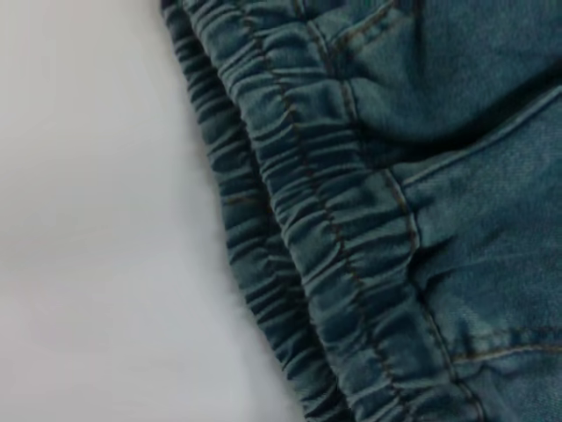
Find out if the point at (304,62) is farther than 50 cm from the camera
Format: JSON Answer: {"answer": false}
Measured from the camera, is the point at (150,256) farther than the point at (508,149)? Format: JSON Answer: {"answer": true}
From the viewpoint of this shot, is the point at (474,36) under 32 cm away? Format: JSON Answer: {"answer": true}
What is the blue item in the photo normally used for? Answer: Wearing as clothing
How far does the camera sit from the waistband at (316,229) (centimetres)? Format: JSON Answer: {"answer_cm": 17.4}
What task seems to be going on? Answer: Possibly handling or folding clothes
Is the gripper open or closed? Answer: Can't tell; no gripper is visible
